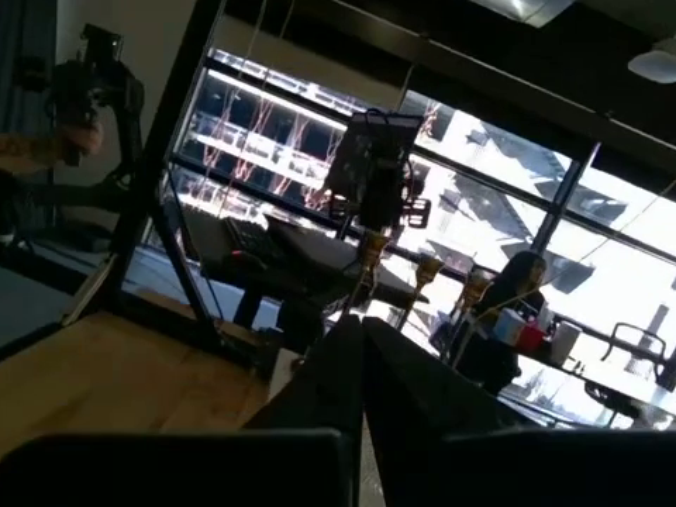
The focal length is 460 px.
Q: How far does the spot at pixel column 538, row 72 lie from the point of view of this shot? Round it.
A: About 3.63 meters.
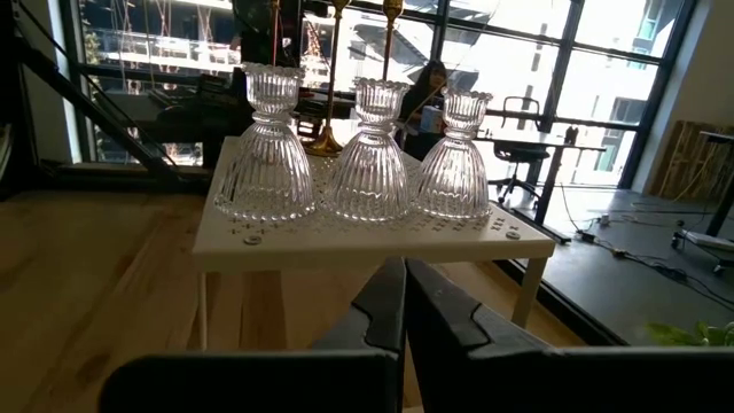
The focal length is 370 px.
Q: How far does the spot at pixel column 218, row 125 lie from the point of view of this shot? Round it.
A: About 1.06 meters.
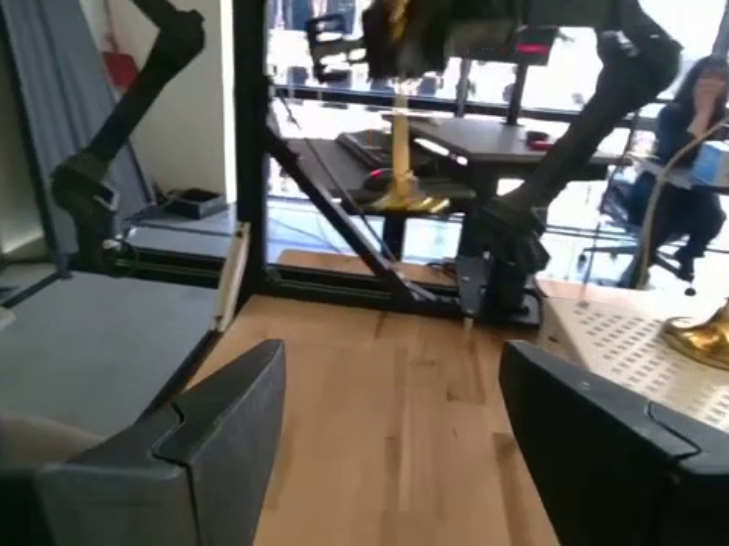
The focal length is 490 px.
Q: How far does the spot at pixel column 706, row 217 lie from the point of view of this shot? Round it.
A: About 2.53 meters.
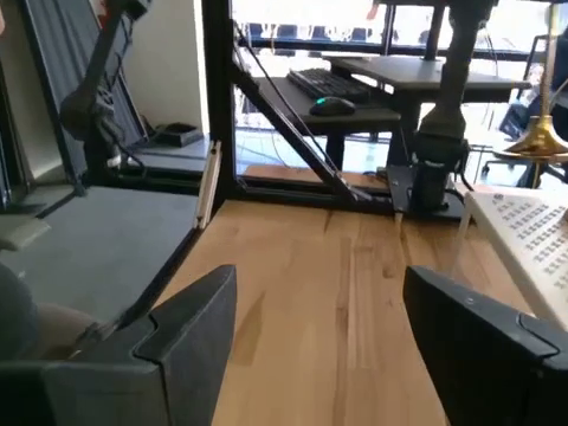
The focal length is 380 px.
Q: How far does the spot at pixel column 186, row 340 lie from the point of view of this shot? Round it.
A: About 0.07 meters.
